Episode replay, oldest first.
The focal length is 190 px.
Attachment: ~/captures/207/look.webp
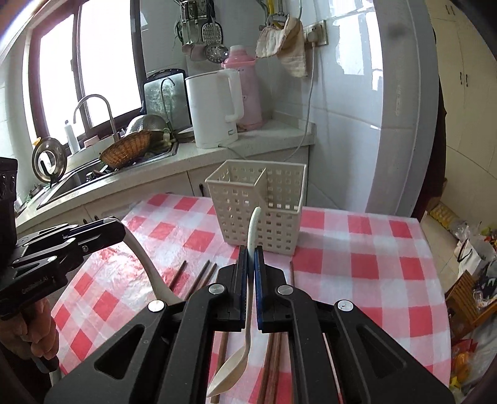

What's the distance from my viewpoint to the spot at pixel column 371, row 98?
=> ~32.8 centimeters
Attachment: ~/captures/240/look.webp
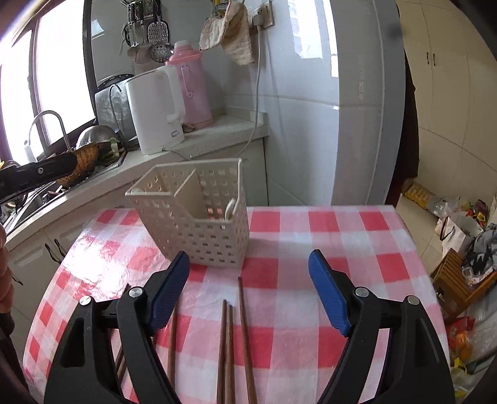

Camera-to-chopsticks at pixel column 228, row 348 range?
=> ~18.4 centimeters
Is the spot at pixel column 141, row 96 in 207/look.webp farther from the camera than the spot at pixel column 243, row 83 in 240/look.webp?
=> Yes
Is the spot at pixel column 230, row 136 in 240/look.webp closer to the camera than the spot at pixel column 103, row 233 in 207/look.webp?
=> No
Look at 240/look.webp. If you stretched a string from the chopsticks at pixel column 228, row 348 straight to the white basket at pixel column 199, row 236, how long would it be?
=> ~15.1 centimeters
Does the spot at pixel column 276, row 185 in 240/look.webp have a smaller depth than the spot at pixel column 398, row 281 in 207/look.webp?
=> No
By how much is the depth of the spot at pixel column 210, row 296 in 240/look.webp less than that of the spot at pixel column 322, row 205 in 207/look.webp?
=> 45.7 centimeters
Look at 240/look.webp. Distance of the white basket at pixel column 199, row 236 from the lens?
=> ~24.6 centimeters
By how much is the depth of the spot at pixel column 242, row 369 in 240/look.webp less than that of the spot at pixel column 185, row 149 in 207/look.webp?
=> 46.9 centimeters
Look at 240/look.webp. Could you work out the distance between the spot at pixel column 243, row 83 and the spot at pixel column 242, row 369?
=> ~77.5 centimeters
